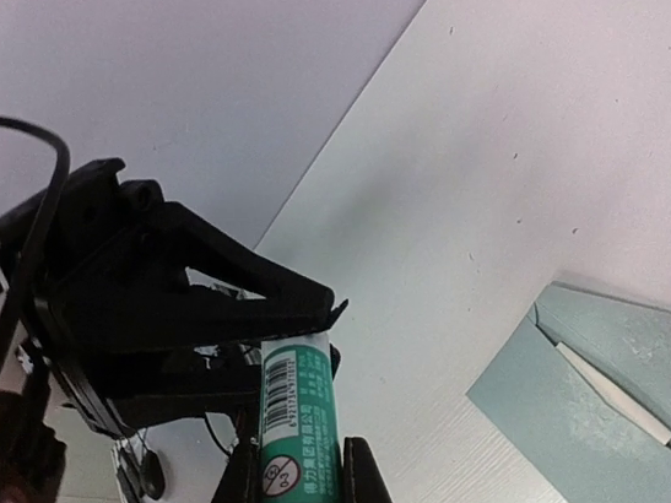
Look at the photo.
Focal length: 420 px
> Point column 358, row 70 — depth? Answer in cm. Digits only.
59.6
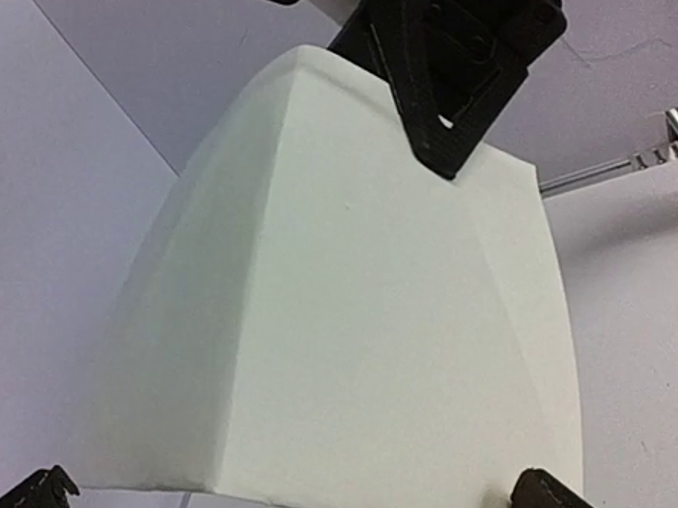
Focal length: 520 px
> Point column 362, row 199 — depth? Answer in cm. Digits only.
12.7
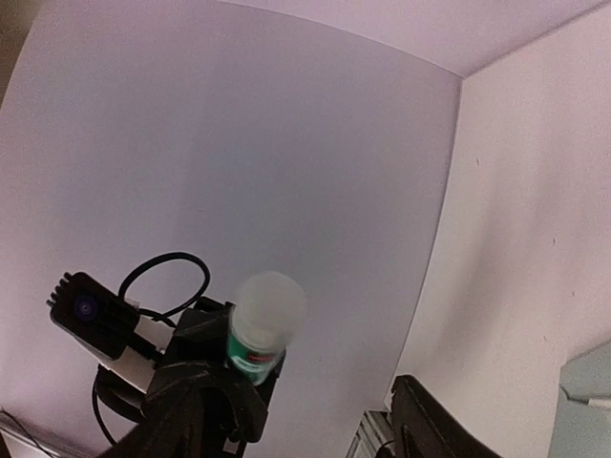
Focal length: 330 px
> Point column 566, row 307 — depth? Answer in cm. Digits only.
27.4
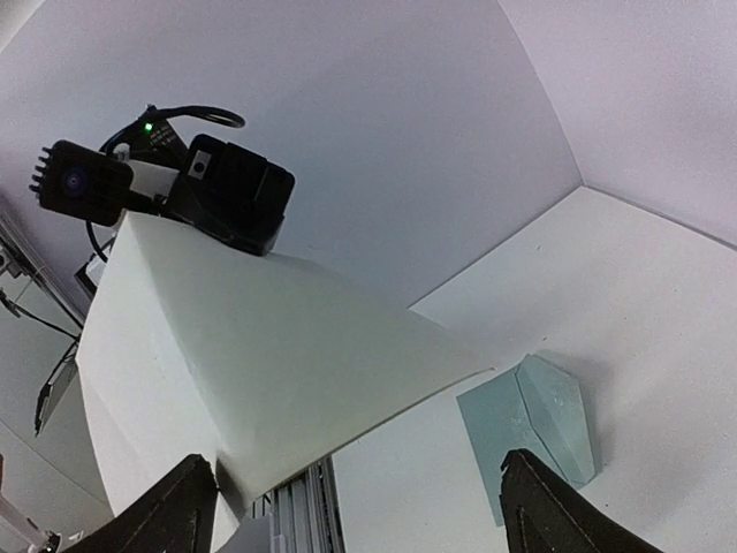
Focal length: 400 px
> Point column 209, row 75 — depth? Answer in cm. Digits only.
59.1
